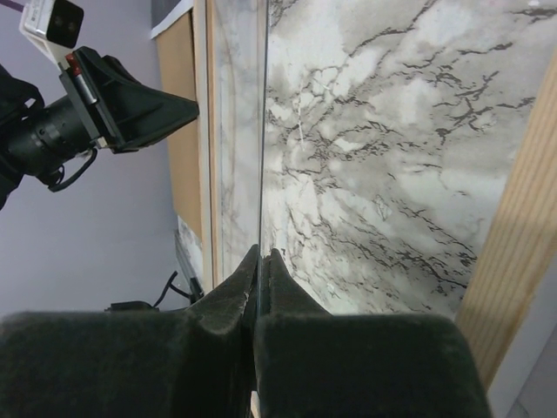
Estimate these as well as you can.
the spot at pixel (83, 194) z distance from camera: 69.5cm
Euclidean the spot at pixel (537, 148)–the spot at pixel (168, 198): 75.4cm
pixel of the wood rail: (513, 226)
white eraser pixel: not in the image
